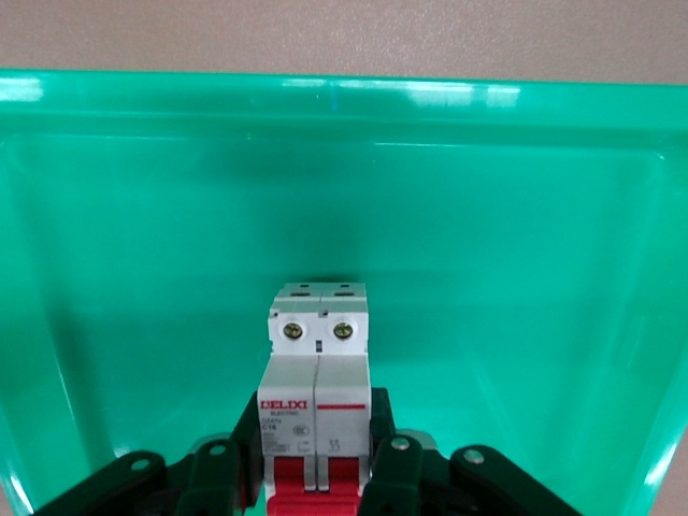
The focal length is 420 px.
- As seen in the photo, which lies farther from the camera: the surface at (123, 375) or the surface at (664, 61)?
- the surface at (123, 375)
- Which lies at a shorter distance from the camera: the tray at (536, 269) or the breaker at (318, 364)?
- the breaker
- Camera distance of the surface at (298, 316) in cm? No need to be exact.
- 15 centimetres
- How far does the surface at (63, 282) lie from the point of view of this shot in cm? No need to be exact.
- 20 centimetres
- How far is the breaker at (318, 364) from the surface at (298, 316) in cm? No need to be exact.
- 2 centimetres
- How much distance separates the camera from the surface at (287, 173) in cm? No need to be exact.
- 18 centimetres
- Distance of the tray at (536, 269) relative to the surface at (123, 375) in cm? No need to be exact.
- 21 centimetres
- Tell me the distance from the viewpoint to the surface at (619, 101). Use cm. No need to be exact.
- 14 centimetres
